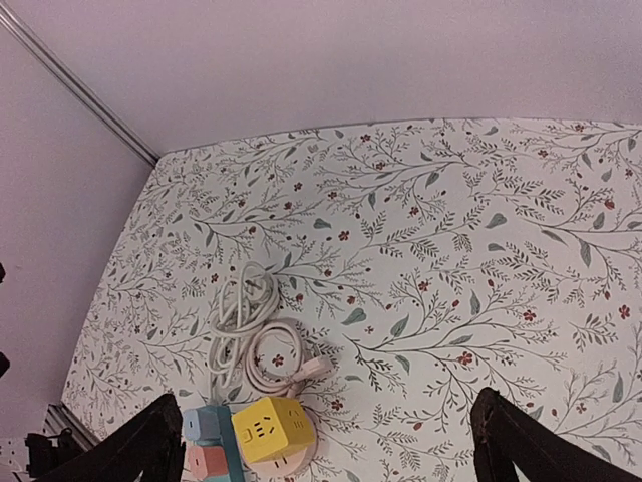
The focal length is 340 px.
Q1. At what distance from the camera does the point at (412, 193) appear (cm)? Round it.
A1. 49 cm.

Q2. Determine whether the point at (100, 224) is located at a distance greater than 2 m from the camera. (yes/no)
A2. No.

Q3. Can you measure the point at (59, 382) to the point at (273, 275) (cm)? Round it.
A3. 67 cm.

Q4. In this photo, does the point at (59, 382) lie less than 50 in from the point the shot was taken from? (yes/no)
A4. Yes.

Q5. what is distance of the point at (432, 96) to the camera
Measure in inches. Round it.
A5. 20 in.

